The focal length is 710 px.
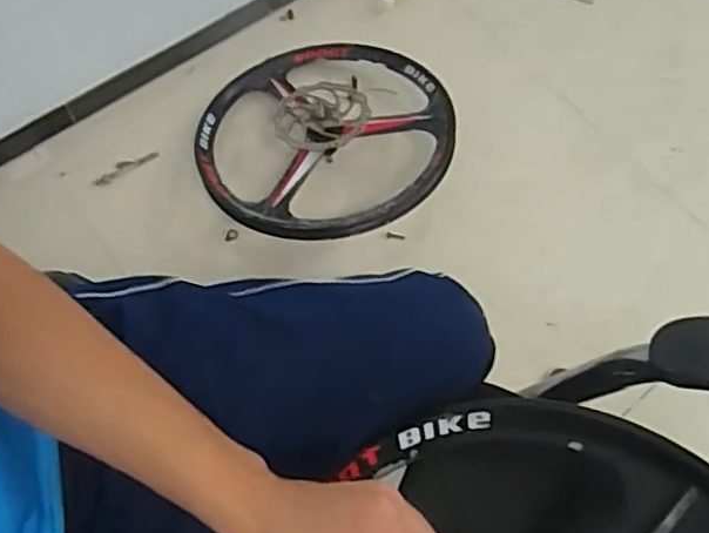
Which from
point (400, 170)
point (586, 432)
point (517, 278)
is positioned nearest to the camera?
point (586, 432)

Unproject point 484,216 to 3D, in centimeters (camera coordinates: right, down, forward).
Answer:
(21.3, -8.2, 116.3)

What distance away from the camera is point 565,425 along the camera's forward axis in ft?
1.68

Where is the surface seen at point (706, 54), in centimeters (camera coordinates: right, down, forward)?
(67.0, -40.4, 135.5)

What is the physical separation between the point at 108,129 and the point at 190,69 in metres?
0.17

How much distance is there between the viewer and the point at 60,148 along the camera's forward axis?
116.7 centimetres

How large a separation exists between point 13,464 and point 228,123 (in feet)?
2.89

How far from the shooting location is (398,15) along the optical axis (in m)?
1.34

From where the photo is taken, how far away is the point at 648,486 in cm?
47.3

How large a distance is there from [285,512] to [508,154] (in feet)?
3.13

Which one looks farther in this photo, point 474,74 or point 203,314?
point 474,74

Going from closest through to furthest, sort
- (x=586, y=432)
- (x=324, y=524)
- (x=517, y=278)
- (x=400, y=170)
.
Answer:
(x=324, y=524) < (x=586, y=432) < (x=517, y=278) < (x=400, y=170)

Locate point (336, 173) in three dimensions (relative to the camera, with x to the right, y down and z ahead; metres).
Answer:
(-0.032, -0.162, 1.228)

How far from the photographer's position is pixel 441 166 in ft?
3.54

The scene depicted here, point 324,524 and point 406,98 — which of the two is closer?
point 324,524

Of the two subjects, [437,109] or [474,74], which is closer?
[437,109]

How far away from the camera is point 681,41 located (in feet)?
4.44

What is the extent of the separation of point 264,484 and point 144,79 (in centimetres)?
96.3

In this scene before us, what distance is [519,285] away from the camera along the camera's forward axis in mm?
1127

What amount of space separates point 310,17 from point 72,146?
0.51 metres

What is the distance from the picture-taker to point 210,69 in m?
1.21

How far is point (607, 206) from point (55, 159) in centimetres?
90.5

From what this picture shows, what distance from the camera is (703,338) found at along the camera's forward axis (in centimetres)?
42.6
